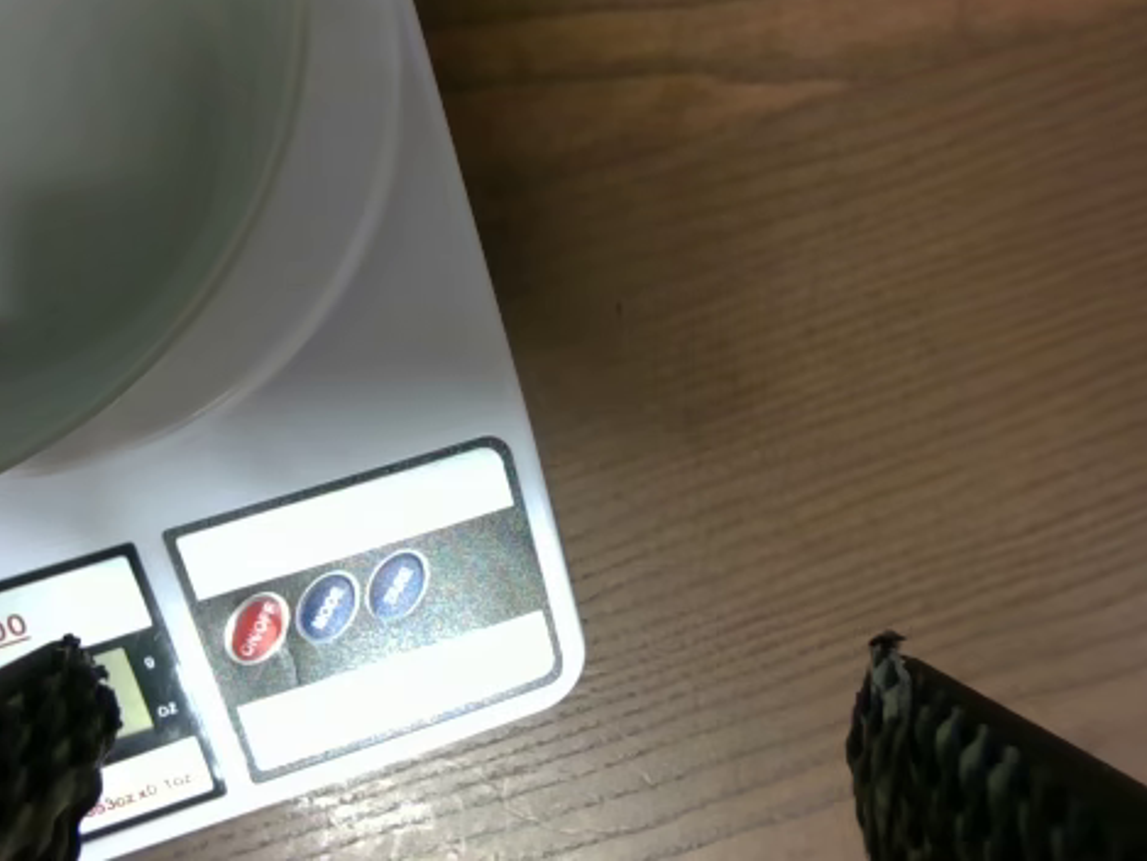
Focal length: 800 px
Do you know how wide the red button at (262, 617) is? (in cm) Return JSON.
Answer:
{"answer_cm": 1.5}
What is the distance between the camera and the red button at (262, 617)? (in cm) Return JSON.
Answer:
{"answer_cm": 15.5}
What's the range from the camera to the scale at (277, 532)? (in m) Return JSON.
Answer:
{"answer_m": 0.153}
